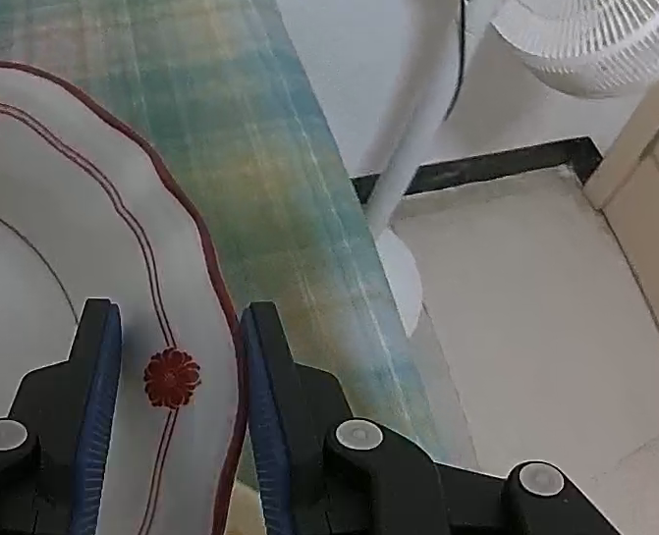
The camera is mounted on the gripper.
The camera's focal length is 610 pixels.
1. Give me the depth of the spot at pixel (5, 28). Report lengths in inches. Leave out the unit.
11.5
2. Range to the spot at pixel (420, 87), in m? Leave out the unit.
0.878
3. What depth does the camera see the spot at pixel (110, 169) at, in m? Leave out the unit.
0.125
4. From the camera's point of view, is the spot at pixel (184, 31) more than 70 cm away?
No
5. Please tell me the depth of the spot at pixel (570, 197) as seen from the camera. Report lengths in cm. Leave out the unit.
125.9
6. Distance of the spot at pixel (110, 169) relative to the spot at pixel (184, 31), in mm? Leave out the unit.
220
